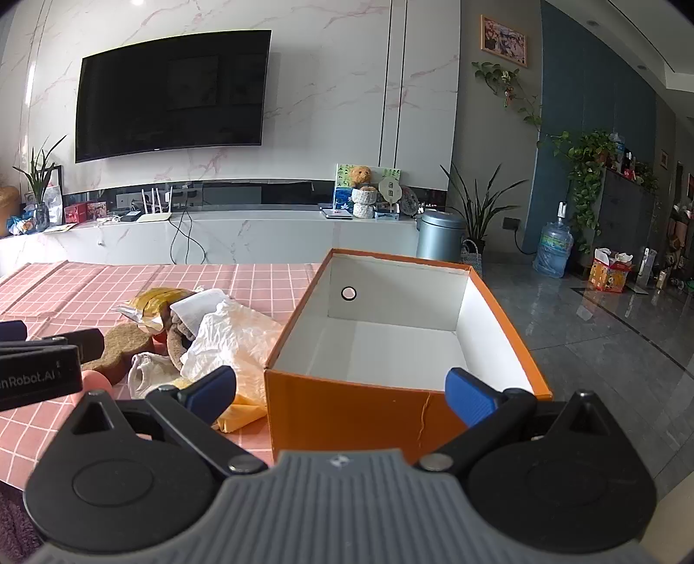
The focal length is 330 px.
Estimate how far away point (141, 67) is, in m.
1.236
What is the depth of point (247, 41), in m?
1.315
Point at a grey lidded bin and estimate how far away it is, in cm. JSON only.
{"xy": [439, 234], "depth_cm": 160.2}
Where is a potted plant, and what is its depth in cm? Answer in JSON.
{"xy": [477, 213], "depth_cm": 190.3}
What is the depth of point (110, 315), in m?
0.459
